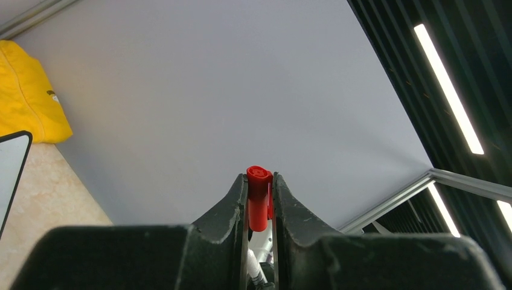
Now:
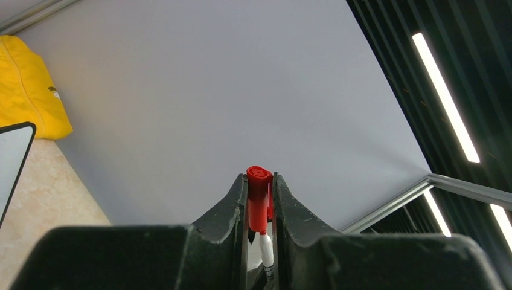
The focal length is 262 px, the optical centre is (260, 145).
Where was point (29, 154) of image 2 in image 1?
[30, 159]
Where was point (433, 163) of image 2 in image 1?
[436, 158]
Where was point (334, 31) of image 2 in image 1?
[333, 27]
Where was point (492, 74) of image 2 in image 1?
[496, 65]
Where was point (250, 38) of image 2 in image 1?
[248, 36]
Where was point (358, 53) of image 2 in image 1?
[357, 48]
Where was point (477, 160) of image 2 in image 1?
[482, 152]
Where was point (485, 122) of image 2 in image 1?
[489, 114]
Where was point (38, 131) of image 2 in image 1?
[36, 137]
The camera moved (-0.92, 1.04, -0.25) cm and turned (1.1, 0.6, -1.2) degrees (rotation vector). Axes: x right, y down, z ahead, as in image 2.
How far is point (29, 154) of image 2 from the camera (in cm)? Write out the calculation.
Same point in image 1: (30, 159)
Lens distortion: small
With the camera's turn undone = (30, 159) rotated by (-1.1, -0.6, 1.2) degrees = (25, 159)
Disparity in y = 159 − 154 = 5 px, too small to triangulate
Estimated depth ≈ 58.3 cm
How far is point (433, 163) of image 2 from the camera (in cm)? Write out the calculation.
Same point in image 1: (436, 158)
Lens distortion: small
With the camera's turn undone = (436, 158) rotated by (-1.1, -0.6, 1.2) degrees = (432, 167)
Disparity in y = 167 − 163 = 4 px, too small to triangulate
Estimated depth ≈ 279.5 cm
